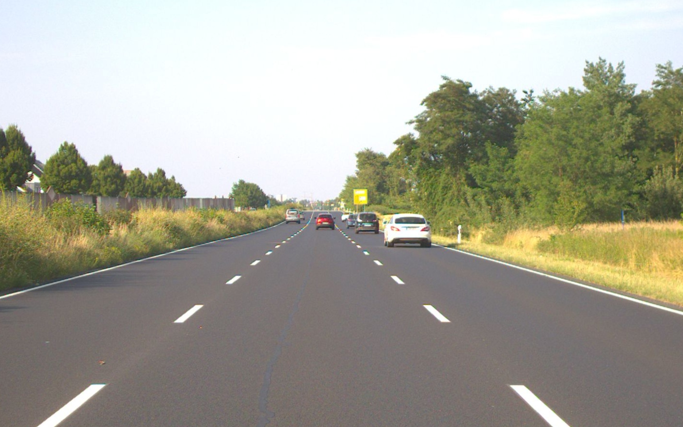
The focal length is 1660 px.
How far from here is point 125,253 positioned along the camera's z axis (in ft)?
151

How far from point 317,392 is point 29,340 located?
6.28 meters

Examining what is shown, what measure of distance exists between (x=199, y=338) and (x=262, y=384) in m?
4.91

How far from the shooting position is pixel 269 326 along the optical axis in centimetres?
2131

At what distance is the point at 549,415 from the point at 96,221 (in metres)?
35.7

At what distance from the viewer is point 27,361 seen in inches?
641

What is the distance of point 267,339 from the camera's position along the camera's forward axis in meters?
19.3

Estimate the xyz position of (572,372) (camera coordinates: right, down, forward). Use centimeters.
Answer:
(217, 149, 1559)

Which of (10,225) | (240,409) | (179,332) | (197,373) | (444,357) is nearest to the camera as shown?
(240,409)

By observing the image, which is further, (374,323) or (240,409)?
(374,323)

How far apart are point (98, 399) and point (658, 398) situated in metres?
4.51

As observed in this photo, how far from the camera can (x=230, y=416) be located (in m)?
12.2

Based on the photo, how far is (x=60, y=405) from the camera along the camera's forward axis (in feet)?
42.2

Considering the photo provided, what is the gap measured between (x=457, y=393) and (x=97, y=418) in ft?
10.7

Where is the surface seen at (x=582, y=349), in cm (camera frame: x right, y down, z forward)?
(264, 147, 1813)

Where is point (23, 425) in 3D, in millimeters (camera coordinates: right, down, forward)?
(-2255, 1496, 11762)

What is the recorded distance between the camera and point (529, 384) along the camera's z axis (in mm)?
14554

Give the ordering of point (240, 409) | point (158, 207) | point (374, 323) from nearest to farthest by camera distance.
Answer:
point (240, 409)
point (374, 323)
point (158, 207)

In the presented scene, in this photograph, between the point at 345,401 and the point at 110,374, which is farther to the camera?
the point at 110,374

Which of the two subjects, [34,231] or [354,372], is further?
[34,231]

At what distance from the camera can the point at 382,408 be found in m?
12.7

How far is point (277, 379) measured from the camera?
14.8 m

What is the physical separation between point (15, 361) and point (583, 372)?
18.2 ft
